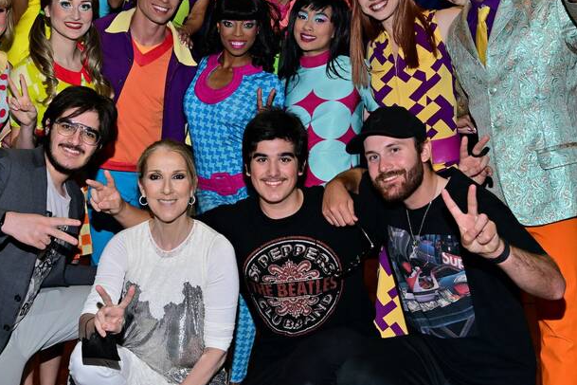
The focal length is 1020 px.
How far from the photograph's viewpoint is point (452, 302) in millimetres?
3029

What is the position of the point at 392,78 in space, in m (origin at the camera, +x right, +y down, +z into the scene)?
(0.36, -0.39, 3.53)

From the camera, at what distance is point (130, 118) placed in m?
3.84

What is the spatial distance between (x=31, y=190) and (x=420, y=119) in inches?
52.1

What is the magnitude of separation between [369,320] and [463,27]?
0.99 meters

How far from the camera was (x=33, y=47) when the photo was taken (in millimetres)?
3830

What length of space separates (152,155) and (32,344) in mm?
720

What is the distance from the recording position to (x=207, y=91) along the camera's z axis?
12.1ft

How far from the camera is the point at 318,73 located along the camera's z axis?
365cm

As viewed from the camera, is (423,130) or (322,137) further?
(322,137)

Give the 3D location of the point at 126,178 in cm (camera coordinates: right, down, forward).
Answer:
(-61, -5, 384)

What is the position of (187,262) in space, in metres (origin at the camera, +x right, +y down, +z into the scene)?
(-0.31, 0.21, 3.13)

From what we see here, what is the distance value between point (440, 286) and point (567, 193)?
48 cm

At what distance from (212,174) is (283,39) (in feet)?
1.86

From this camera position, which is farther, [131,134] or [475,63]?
[131,134]

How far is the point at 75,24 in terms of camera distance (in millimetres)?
3764

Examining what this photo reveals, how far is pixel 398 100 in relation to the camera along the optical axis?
3525 mm

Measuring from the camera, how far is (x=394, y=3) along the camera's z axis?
11.6ft

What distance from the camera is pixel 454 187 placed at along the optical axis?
119 inches

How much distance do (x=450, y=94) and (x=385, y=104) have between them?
225mm
